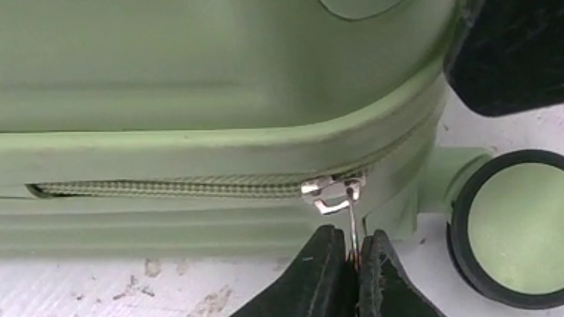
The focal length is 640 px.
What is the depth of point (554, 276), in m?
0.23
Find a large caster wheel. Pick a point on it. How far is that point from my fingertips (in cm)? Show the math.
Where the fingertips would meet: at (357, 239), depth: about 14.9 cm
Large caster wheel: at (533, 221), depth: about 23.2 cm
Ahead = object depth - fingertip depth = 23.2 - 14.9 = 8.3 cm
Right of the fingertips: about 6.1 cm
Down from the fingertips: about 0.3 cm
Distance = sqrt(ahead^2 + right^2 + down^2) = sqrt(8.3^2 + 6.1^2 + 0.3^2) = 10.3 cm
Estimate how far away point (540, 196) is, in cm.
23.4
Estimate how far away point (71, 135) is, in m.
0.12
